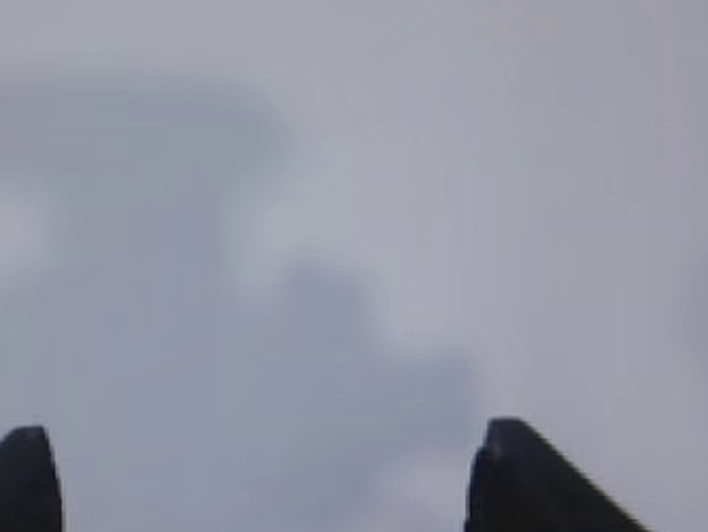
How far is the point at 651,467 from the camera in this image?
293 millimetres

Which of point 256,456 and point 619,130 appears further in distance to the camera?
point 619,130

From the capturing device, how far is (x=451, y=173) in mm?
307

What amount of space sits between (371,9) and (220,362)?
116mm

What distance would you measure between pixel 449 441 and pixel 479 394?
1.5 cm

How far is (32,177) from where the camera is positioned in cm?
30.1

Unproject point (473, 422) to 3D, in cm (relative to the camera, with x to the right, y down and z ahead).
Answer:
(3.3, 4.3, 29.3)

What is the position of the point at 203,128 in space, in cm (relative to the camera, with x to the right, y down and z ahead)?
(-4.5, -4.1, 30.6)

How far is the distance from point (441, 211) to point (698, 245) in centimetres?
7.3

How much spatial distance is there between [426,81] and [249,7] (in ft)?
0.192

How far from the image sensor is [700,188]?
0.310 metres

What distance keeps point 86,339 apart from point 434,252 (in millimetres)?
103

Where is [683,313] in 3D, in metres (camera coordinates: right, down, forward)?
(0.092, 0.013, 0.302)

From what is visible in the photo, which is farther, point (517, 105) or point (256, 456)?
point (517, 105)

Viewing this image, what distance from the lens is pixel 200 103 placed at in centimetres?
30.8

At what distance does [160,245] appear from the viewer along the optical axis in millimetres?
299

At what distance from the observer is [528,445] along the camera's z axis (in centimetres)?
11.4

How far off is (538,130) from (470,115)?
0.066 ft

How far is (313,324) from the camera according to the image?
296 millimetres

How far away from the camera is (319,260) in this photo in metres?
0.300
